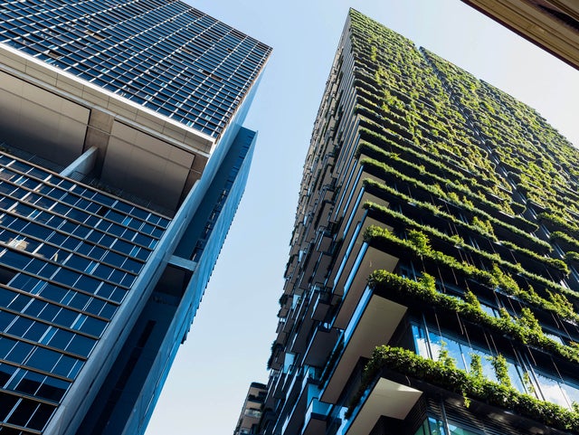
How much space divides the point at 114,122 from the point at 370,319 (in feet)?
149

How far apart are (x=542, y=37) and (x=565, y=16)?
0.50m

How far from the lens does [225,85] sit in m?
65.6

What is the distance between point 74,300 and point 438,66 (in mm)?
67340

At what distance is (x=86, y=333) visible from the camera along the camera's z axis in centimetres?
2906

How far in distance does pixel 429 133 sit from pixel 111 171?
42.3 meters

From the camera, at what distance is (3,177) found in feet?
116

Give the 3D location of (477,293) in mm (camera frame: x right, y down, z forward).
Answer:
(9678, 3918, 19734)

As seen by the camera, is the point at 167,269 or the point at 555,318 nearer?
the point at 555,318

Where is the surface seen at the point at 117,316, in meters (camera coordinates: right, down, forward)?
(-14.22, 8.14, 31.59)

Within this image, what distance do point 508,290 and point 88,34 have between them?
64.1m

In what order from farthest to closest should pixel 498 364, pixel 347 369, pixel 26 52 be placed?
pixel 26 52
pixel 347 369
pixel 498 364

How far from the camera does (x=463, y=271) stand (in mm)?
19609

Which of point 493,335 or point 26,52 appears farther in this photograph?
point 26,52

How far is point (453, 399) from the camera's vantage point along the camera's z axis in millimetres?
12383

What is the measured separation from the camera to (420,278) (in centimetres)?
1878

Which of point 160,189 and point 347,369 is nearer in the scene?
point 347,369

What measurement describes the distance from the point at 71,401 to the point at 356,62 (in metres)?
44.7

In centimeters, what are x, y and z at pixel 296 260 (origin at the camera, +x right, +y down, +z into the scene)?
(80, 514, 4534)

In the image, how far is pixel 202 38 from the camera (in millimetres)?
79750

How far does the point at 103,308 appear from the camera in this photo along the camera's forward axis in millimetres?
31453

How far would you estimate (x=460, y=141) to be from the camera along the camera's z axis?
41.6 m

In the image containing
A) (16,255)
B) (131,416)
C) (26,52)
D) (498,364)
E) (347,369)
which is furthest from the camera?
(26,52)
